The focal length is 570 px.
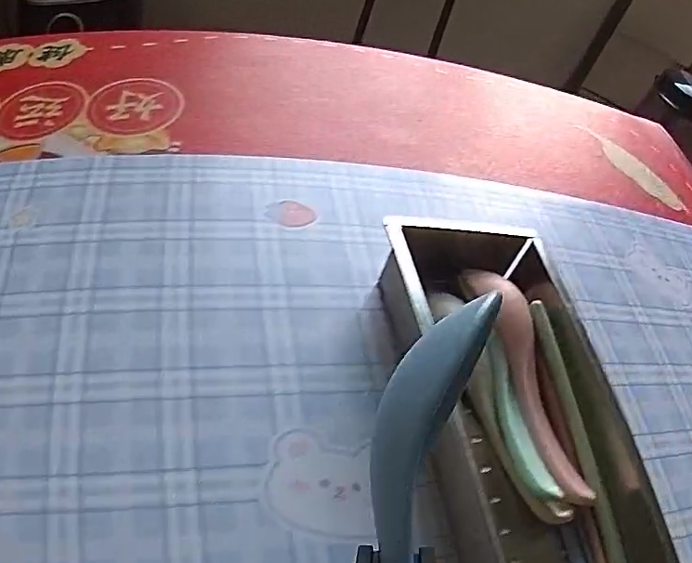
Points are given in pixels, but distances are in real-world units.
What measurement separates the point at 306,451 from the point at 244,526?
44 millimetres

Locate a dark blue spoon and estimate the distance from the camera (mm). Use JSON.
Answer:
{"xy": [411, 393], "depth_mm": 107}

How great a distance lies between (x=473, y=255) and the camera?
31.8 centimetres

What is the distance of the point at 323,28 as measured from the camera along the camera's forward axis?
1189 mm

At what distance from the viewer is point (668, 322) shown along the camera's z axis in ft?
1.221

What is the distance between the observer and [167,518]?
20.6 centimetres

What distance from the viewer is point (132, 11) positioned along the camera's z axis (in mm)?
931

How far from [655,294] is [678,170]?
0.272 metres

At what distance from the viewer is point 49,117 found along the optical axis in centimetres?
36.5

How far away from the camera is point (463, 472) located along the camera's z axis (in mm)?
213

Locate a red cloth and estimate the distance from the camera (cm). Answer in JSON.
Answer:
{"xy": [305, 77], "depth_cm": 46.3}

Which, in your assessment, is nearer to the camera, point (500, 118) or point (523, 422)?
point (523, 422)

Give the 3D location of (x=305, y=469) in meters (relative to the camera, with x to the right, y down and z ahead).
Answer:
(-0.018, 0.080, 0.235)

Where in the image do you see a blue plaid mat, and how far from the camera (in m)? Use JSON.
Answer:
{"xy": [26, 402], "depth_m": 0.224}

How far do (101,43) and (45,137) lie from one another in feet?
0.506

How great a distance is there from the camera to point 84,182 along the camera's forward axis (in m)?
0.324

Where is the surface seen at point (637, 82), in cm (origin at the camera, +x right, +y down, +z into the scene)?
(79.2, -61.0, 141.0)

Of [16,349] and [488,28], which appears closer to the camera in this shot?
[16,349]

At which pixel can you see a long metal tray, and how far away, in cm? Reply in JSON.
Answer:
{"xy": [641, 490], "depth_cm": 22.2}

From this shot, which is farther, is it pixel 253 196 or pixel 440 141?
pixel 440 141

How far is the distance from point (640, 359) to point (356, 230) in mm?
201
